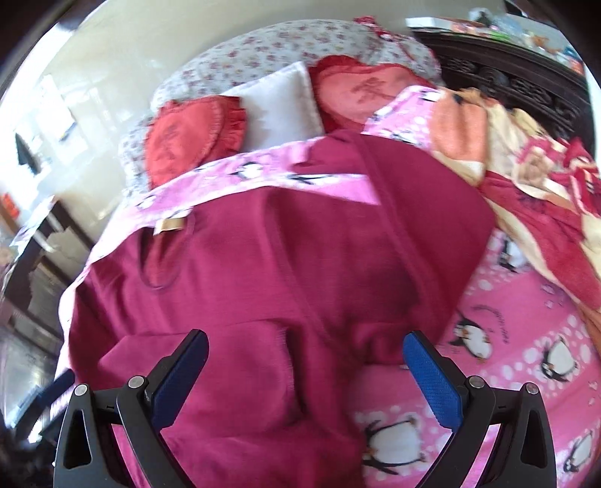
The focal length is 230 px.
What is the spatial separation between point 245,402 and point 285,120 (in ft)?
2.13

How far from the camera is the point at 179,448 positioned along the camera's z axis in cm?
14.1

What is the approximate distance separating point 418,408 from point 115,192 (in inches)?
66.74

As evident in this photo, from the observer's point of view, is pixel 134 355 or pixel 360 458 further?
pixel 134 355

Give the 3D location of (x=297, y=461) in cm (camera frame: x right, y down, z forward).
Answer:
(-0.3, 14.1, 12.4)

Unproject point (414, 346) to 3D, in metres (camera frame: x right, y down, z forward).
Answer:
(0.052, 0.037, 0.094)

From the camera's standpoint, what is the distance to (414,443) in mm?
116

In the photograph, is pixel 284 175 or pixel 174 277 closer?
pixel 174 277

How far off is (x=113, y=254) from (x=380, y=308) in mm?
357

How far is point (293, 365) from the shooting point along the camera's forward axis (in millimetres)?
145

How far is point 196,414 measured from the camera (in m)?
0.15

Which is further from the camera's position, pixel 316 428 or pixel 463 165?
pixel 463 165

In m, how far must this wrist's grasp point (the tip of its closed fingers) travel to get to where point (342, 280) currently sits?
0.05

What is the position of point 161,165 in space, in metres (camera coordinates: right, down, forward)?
(-0.425, -0.307, 0.559)

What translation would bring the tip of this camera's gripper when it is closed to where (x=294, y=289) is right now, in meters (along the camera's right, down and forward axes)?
(-0.007, -0.020, 0.041)

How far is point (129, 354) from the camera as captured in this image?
194mm

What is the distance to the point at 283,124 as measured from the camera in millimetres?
555

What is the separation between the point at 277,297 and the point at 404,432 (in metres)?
0.14

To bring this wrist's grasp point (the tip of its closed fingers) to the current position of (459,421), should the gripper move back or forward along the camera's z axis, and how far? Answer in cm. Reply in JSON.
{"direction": "back", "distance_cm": 8.0}

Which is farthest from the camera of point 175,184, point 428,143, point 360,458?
point 175,184

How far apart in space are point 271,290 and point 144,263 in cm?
19.0

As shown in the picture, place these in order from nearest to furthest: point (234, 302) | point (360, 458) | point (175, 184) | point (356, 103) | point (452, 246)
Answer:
point (360, 458), point (452, 246), point (234, 302), point (175, 184), point (356, 103)

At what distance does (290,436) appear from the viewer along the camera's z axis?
0.14 meters

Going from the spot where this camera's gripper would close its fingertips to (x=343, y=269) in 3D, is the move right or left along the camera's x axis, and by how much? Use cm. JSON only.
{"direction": "right", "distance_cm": 3.0}

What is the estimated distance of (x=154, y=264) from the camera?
23.6 centimetres

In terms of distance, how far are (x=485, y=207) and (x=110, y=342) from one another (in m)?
0.46

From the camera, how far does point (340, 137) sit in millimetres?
241
